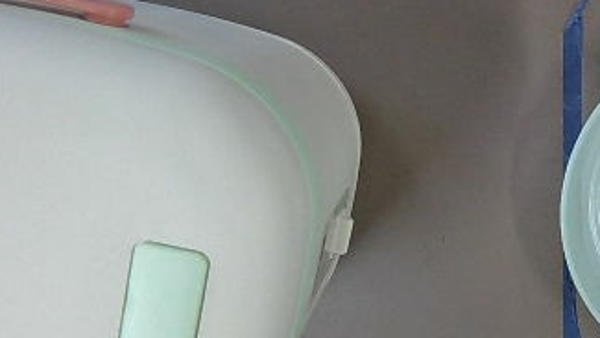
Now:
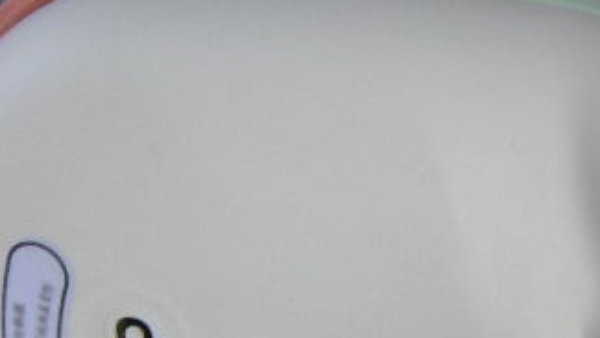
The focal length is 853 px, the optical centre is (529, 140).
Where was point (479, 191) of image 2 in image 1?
[115, 148]
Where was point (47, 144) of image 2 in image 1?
out of view
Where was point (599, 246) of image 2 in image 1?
[179, 188]
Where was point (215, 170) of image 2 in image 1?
out of view
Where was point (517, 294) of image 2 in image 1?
[130, 210]
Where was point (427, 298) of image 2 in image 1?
[77, 206]
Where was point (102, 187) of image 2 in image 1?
out of view
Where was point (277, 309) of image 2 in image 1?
out of view
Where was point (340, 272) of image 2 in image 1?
[28, 185]
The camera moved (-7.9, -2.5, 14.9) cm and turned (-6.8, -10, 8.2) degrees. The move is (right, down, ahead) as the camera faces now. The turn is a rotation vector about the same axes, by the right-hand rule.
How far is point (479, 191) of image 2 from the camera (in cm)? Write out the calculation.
Match in image 1: (115, 148)
Lens distortion: small
With the camera's turn undone = (115, 148) rotated by (6.8, 10, -8.2) degrees = (283, 95)
Shift in x = 283 - 479 = -196 px
Pixels from centre = 283 - 529 = -246 px
Depth = (focal length * move right - pixels from centre * move ahead) / shift = (853 * (-7.9) - (-246) * 14.9) / (-196) = (-6738.7 - (-3665.4)) / (-196) = -3073.3 / (-196) = 15.7 cm
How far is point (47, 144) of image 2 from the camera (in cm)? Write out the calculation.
Match in image 1: out of view, so can't triangulate
Estimated depth ~ 16.4 cm
